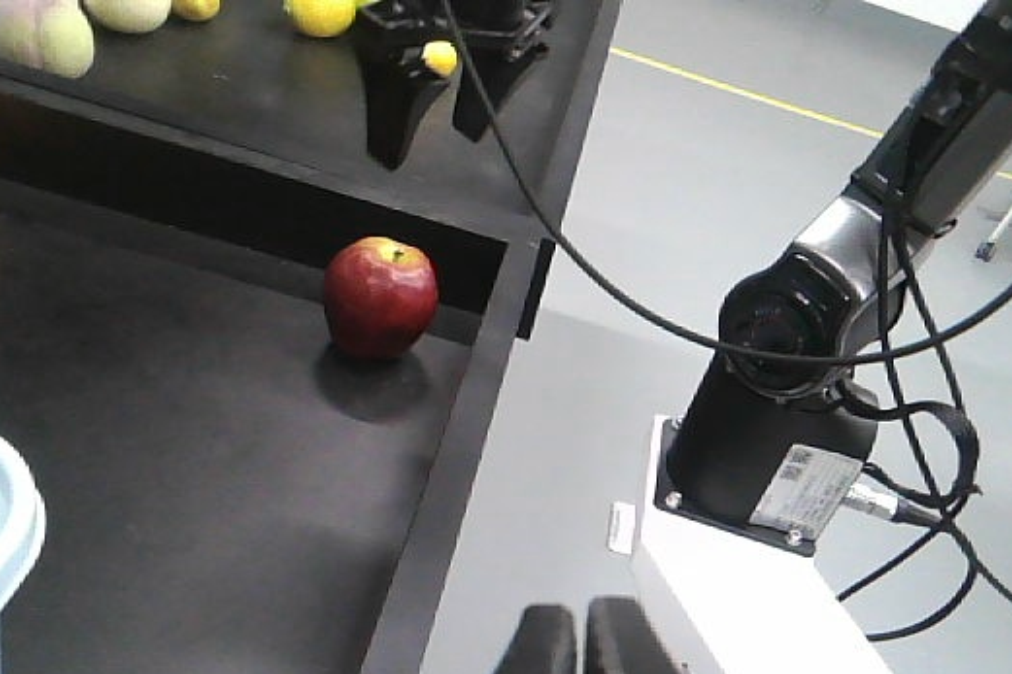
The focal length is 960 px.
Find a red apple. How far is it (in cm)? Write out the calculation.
Position in the image: (381, 296)
Edge pixels: (380, 237), (380, 358)
Span in pixels = 358 - 237 = 121 px
Real span ~ 8.2 cm
Depth = focal length * real span / span in pixels = 960 * 8.2 / 121 = 65.1 cm
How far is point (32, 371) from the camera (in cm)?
59.5
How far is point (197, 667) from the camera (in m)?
0.465
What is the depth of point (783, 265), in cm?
45.0
